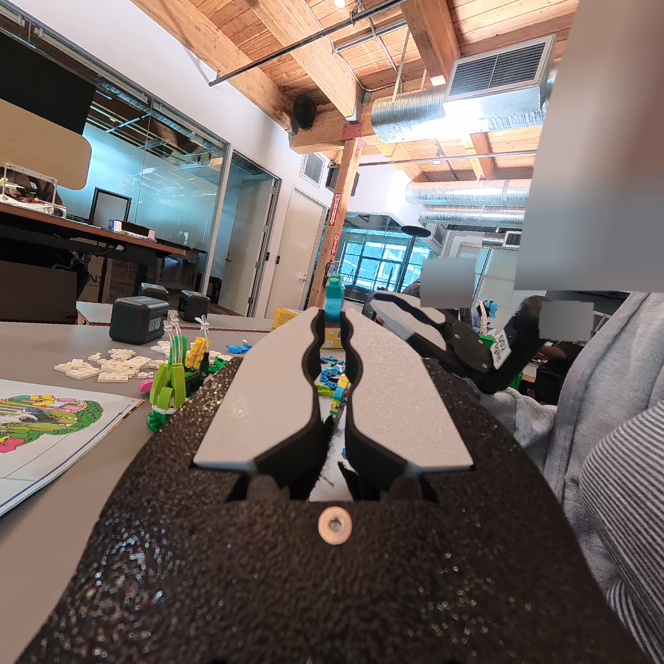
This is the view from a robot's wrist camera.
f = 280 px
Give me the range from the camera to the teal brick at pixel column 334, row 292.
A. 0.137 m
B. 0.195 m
A.
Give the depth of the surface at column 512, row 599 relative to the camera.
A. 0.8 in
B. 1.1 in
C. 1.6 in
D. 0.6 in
C.
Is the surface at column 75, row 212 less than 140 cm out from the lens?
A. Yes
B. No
B.
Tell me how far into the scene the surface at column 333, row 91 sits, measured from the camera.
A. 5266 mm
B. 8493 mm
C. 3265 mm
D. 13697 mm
C.
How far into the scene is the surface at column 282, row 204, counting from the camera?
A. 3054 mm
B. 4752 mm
B.
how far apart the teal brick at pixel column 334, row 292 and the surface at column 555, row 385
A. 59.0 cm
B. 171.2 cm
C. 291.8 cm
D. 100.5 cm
C.
